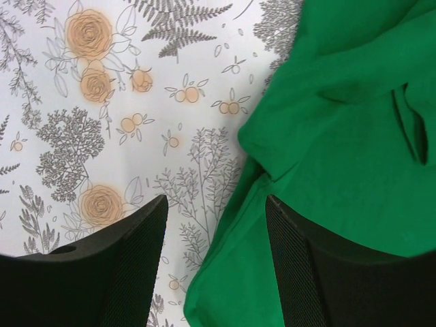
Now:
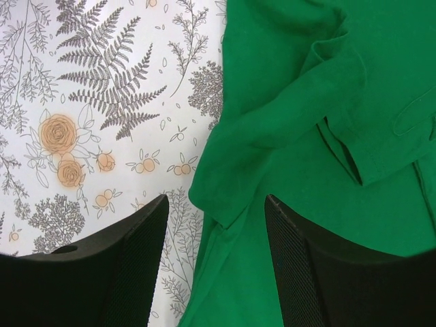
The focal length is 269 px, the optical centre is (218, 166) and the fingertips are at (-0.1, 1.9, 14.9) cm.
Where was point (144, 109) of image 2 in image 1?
[200, 27]
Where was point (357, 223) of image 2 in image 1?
[404, 203]
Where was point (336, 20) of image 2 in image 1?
out of view
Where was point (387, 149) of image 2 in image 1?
out of view
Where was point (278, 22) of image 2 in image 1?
out of view
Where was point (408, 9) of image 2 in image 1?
out of view
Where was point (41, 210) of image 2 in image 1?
[54, 122]
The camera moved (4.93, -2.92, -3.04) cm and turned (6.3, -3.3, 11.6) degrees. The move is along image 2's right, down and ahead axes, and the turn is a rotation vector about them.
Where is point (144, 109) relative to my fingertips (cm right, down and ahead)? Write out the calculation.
Match in image 1: (200, 27)
Lens distortion: small
With the camera's turn undone = (200, 27) rotated by (-6.3, 3.3, -11.6) degrees = (193, 67)
Disparity in x = 193 - 144 = 49 px
Pixels from centre = 193 - 218 = -25 px
Depth = (focal length · move right - pixels from centre · move ahead) / disparity = (269 · 4.93 - (-25) · (-3.04)) / 49 = (1326.17 - 76) / 49 = 1250.17 / 49 = 25.5 cm
Right of the camera = (x - centre x) · depth / focal length = (144 - 218) · 25.5 / 269 = -7.0 cm
Down from the camera = (y - centre y) · depth / focal length = (109 - 166) · 25.5 / 269 = -5.4 cm
From the fingertips = (right, down, depth) - fingertips = (-7.0, -5.4, 25.5) - (-0.1, 1.9, 14.9) = (-6.9, -7.3, 10.6) cm
Would closing now pinch that exact spot? no
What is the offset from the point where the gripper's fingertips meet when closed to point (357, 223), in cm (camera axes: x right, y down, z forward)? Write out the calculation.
Match in image 1: (404, 203)
Lens distortion: small
With the camera's turn undone = (404, 203) rotated by (-6.3, 3.3, -11.6) degrees = (438, 193)
Disparity in x = 438 - 357 = 81 px
Pixels from centre = 438 - 218 = 220 px
Depth = (focal length · move right - pixels from centre · move ahead) / disparity = (269 · 4.93 - 220 · (-3.04)) / 81 = (1326.17 - (-668.8)) / 81 = 1994.97 / 81 = 24.6 cm
Right of the camera ≈ 12.8 cm
Down from the camera ≈ 5.3 cm
From the fingertips = (right, down, depth) - fingertips = (12.8, 5.3, 24.6) - (-0.1, 1.9, 14.9) = (12.9, 3.4, 9.7) cm
Would closing now pinch that exact spot? no
